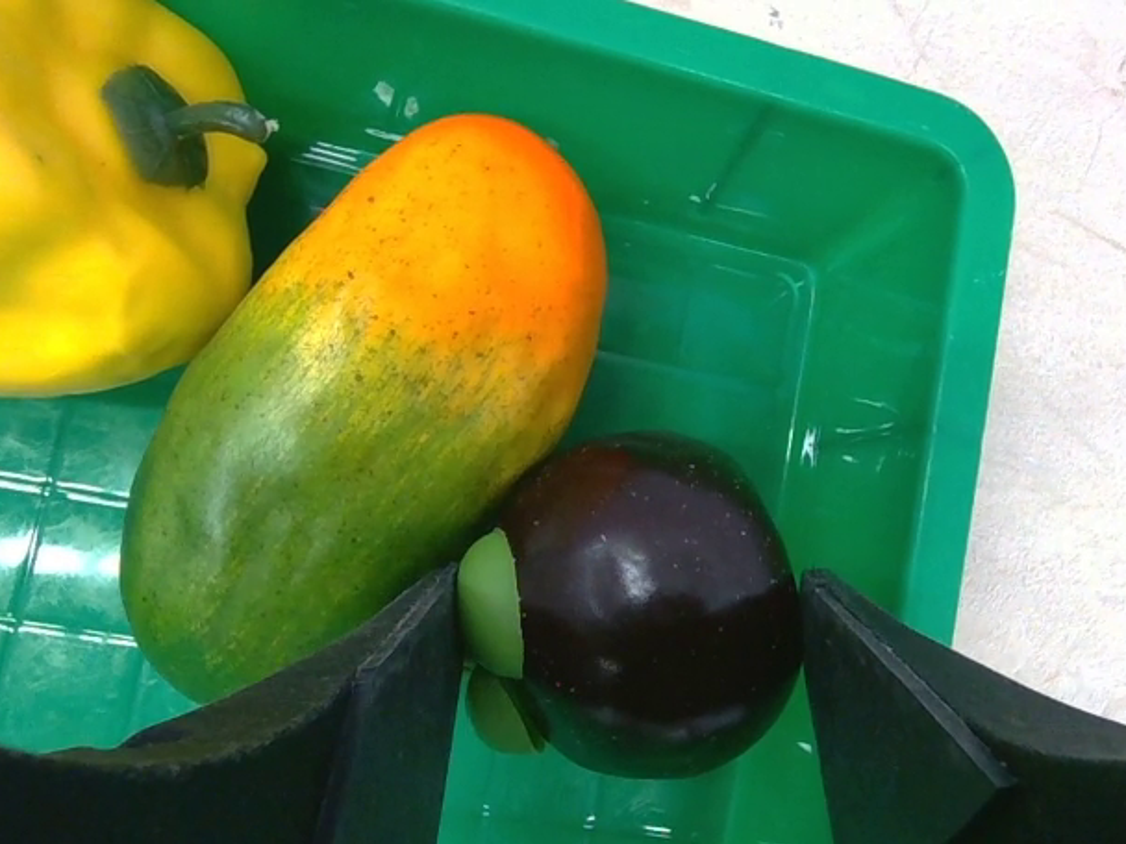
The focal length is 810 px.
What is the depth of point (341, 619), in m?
0.133
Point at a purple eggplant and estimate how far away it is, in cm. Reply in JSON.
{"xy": [652, 593], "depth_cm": 12.7}
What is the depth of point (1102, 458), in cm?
22.2
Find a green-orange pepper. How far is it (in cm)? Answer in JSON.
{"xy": [365, 397], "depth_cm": 12.7}
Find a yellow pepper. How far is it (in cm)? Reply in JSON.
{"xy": [15, 206], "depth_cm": 11.0}
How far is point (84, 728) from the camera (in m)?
0.166
